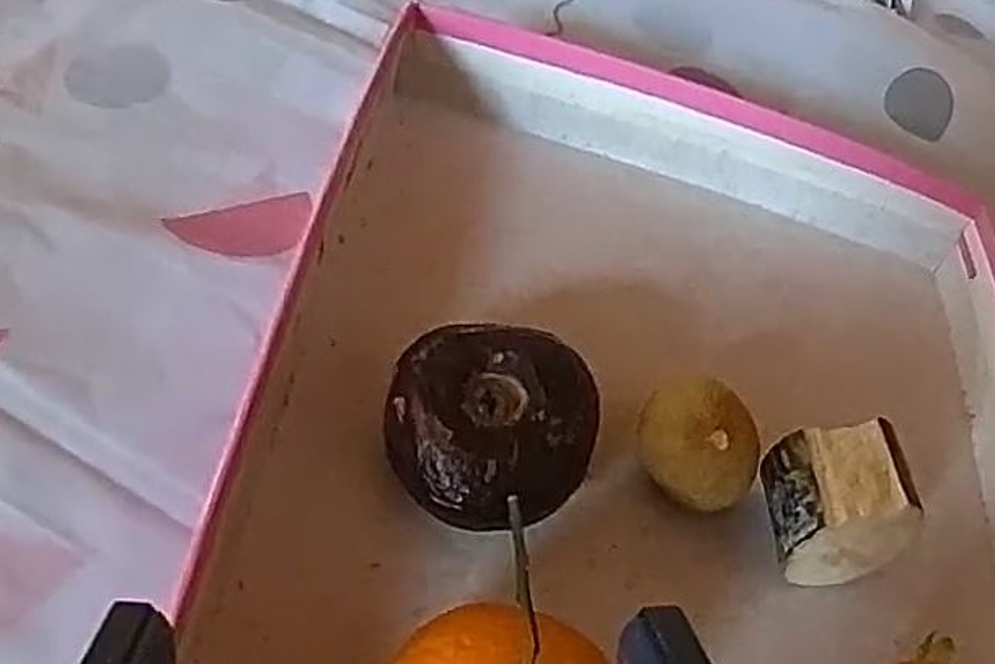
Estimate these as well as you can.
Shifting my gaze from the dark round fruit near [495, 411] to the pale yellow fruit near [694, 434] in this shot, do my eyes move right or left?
right
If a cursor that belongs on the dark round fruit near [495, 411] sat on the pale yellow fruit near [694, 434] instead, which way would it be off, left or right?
right
